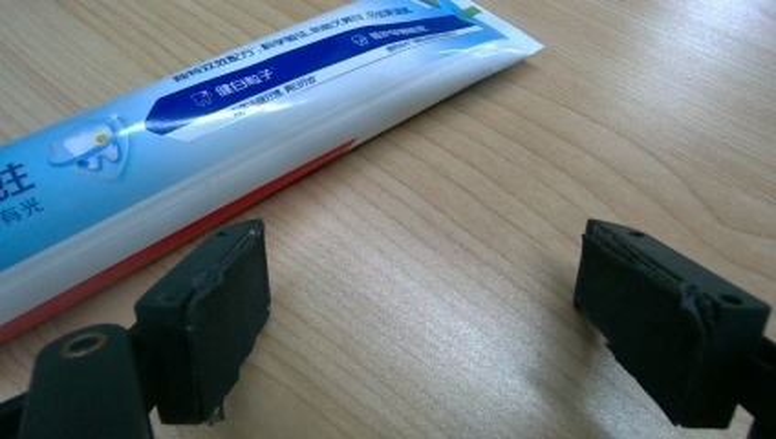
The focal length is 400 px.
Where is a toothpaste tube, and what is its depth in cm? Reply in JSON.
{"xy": [229, 128], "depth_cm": 9.7}
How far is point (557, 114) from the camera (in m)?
0.134
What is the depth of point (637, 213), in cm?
11.6
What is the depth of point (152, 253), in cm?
10.1
